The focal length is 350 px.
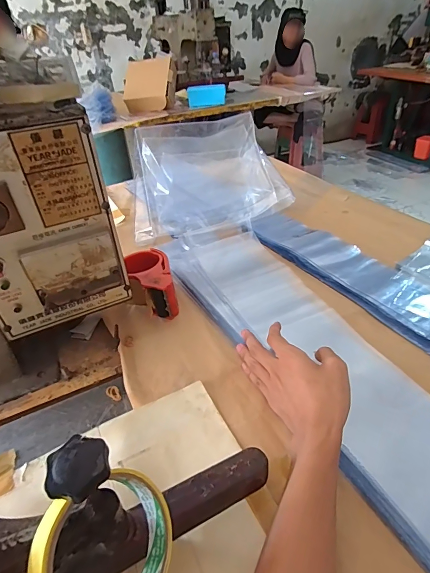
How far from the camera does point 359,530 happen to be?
29.8cm

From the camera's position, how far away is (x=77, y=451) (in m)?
0.201

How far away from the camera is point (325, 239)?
65.6 cm

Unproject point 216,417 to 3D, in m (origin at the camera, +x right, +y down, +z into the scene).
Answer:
(0.001, 0.148, 0.390)

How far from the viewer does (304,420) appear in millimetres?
327

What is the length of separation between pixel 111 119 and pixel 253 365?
70.01 inches

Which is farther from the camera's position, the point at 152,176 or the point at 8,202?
the point at 152,176

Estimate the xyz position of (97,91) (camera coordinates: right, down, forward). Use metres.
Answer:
(-0.573, -0.953, 1.690)

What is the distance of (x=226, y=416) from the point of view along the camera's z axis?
0.391 metres

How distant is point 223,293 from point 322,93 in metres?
2.173

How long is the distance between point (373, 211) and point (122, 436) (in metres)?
0.704

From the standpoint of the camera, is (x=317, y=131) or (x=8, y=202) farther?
(x=317, y=131)

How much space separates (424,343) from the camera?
1.481 ft

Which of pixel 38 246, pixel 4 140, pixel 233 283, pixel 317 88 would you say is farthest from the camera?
pixel 317 88

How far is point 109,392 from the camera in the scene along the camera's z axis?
0.432m

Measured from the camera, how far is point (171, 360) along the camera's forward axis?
0.466 metres

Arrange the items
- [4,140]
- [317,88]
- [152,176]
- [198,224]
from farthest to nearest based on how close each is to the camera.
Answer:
[317,88] > [152,176] > [198,224] > [4,140]

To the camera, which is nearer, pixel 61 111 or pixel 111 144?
pixel 61 111

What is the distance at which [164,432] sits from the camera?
37.7cm

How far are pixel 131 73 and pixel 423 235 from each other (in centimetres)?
207.5

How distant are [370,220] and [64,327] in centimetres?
65.2

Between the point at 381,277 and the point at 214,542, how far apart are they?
437mm

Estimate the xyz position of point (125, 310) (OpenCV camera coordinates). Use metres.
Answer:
(-0.144, 0.039, 0.558)
